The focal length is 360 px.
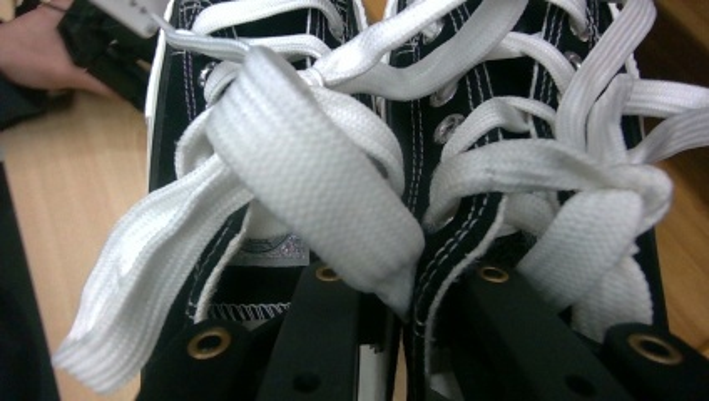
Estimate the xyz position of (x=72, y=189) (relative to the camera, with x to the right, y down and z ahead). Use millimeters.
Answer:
(-273, -11, 350)

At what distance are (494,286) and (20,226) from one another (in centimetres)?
42.7

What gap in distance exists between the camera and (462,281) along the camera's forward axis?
76 millimetres

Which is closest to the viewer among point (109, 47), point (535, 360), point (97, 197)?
point (535, 360)

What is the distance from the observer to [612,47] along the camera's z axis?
9.2 centimetres

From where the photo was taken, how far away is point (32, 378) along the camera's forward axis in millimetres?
297

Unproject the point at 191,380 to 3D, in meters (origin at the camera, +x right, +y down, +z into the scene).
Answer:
(-0.023, 0.026, 0.052)

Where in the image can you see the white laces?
(308, 159)

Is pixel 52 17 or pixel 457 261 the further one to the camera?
pixel 52 17

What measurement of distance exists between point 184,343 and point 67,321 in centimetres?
34.1

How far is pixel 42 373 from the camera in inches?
11.72

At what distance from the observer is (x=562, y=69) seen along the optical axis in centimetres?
9.7

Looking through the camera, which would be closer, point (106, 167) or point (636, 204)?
point (636, 204)

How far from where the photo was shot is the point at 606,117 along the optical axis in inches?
3.50

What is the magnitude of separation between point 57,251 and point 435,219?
0.378 m

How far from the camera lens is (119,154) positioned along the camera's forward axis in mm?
365

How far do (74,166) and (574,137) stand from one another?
16.84 inches

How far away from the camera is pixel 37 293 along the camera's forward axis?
0.316 metres
